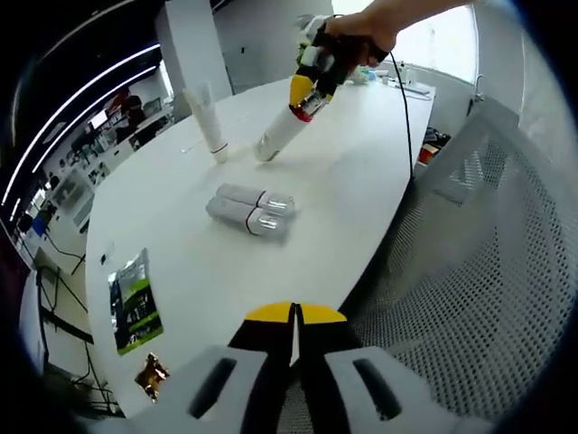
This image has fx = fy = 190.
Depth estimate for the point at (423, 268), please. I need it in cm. 14.9 cm
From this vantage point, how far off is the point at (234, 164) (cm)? 37.6 cm
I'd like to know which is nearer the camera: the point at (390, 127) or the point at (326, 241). the point at (326, 241)
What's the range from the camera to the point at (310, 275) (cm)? 19.7 cm
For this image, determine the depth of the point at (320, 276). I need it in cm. 19.5 cm
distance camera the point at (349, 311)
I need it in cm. 17.0 cm
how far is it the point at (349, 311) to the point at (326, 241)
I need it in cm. 8.6 cm
